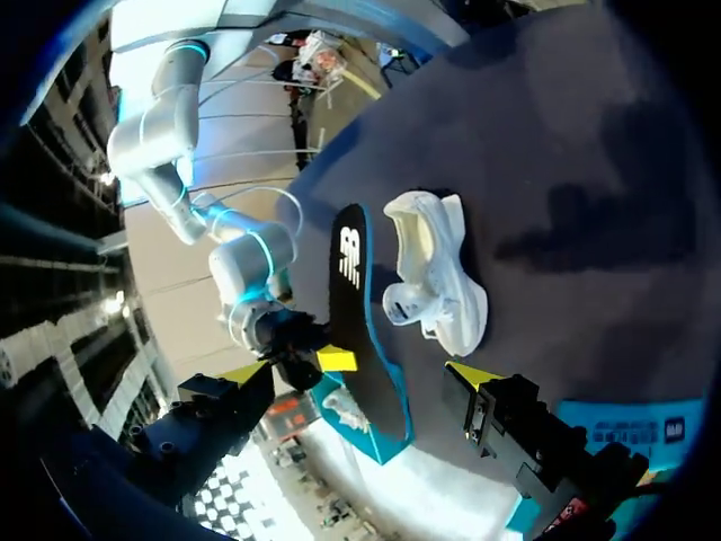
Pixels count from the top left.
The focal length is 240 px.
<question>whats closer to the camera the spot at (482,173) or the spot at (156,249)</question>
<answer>the spot at (482,173)</answer>
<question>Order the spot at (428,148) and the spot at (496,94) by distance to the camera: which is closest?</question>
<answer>the spot at (496,94)</answer>
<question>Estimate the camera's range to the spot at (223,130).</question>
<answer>174.2 cm</answer>
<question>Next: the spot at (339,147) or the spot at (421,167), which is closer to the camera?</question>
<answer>the spot at (421,167)</answer>
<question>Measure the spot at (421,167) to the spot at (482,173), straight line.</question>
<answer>12.5 cm</answer>
